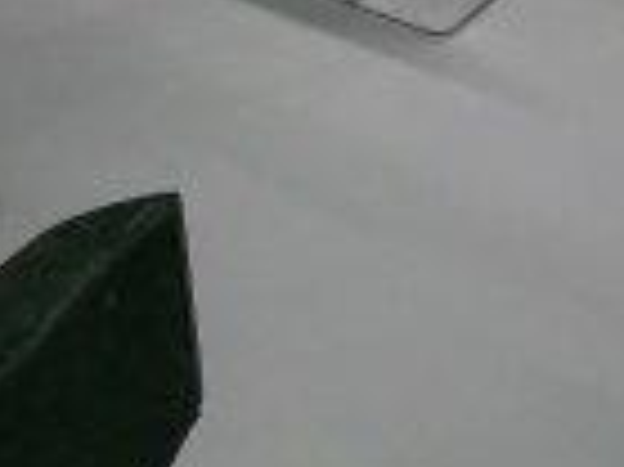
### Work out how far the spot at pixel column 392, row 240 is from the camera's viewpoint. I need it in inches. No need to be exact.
Roughly 11 in from the viewpoint.

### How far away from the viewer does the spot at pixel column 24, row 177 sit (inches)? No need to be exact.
It's 13 in away.

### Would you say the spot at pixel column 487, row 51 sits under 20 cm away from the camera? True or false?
False

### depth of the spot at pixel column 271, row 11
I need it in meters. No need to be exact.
0.35 m from the camera.

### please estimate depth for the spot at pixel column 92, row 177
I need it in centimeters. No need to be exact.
About 31 cm from the camera.

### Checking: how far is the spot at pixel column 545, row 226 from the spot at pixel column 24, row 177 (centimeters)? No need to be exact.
I get 16 cm.

